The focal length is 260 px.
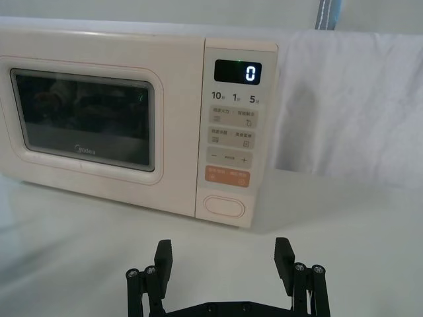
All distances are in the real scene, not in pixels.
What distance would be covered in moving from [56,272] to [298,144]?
56.5cm

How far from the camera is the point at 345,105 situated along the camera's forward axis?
600 millimetres

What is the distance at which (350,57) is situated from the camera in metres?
0.568

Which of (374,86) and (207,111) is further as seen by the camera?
(374,86)

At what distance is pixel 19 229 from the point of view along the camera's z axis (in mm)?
346

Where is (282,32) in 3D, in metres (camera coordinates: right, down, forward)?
(0.162, -0.291, 0.590)

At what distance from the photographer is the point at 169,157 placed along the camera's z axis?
35.3 cm

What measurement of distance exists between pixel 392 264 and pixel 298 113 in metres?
0.388

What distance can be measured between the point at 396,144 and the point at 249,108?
1.604 ft

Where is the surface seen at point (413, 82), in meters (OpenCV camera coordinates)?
(0.435, -0.166, 0.554)

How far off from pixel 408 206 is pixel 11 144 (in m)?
0.699

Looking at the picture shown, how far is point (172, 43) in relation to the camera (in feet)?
0.971

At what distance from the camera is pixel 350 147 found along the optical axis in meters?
0.626

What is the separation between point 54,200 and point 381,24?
30.48 inches

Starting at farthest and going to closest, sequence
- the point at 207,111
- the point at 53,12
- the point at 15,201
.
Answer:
the point at 53,12 > the point at 15,201 > the point at 207,111

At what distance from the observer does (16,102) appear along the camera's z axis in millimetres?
379

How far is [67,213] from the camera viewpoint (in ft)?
1.259

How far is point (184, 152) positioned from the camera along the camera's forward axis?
1.128 feet

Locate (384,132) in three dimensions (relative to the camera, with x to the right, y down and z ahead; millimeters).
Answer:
(402, -63, 598)

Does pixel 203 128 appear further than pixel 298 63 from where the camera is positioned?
No

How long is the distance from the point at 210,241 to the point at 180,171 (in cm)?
10.3

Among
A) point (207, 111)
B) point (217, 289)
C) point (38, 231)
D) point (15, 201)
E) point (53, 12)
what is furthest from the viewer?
point (53, 12)
